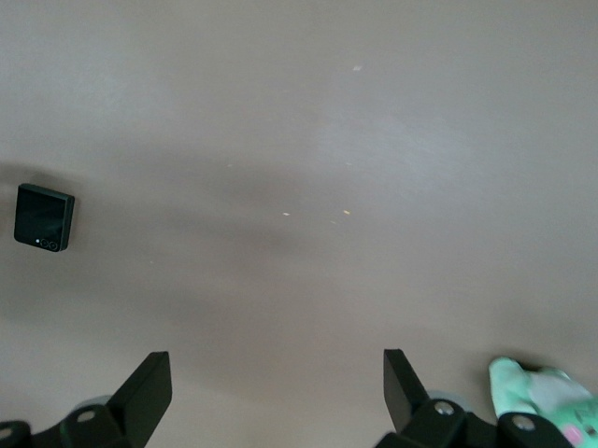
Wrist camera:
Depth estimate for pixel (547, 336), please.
Depth: 19 inches.
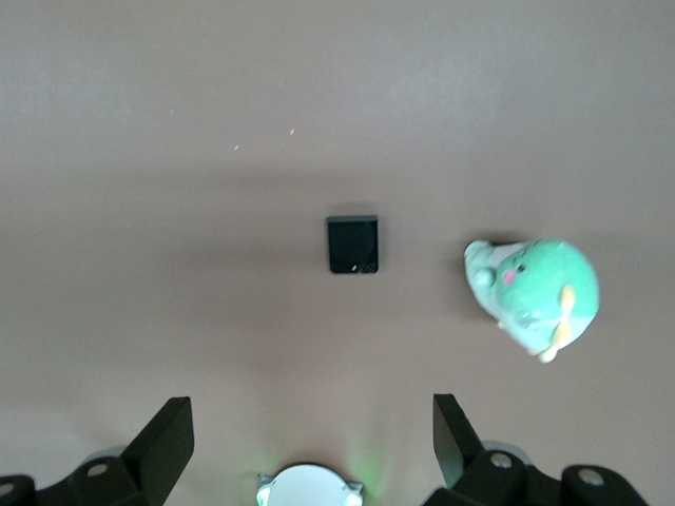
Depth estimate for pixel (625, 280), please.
Depth: 23 inches.
